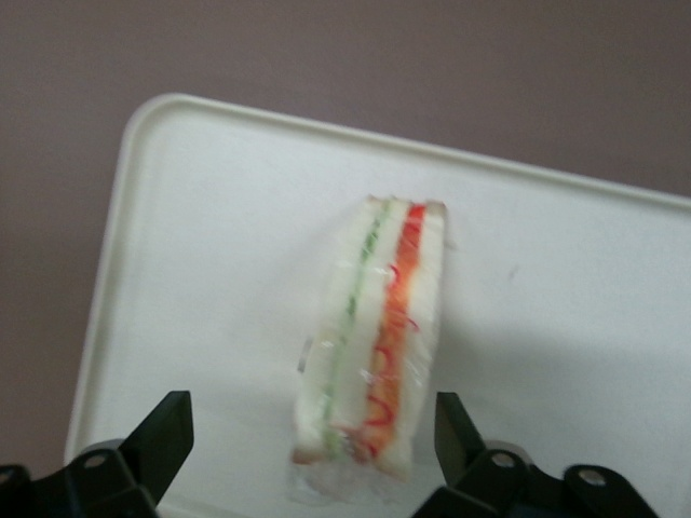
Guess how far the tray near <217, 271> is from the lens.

260 mm

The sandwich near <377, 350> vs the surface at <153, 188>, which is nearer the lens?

the sandwich near <377, 350>

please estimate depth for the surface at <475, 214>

242 mm

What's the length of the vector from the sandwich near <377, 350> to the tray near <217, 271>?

123 mm

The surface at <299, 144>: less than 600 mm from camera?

yes

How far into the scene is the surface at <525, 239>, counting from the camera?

239 mm

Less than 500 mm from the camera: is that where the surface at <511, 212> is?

yes

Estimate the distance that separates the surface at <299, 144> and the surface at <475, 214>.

112 mm

